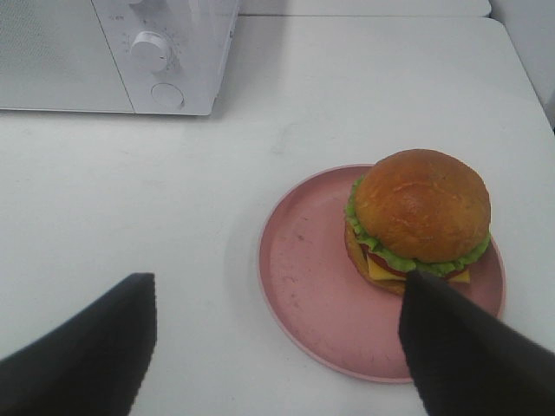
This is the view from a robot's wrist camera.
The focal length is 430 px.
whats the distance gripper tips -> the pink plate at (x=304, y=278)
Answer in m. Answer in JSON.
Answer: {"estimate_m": 0.285}
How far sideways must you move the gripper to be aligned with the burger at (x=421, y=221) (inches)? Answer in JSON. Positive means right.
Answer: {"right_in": 4.4}
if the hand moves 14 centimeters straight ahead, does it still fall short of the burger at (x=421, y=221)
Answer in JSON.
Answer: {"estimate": true}
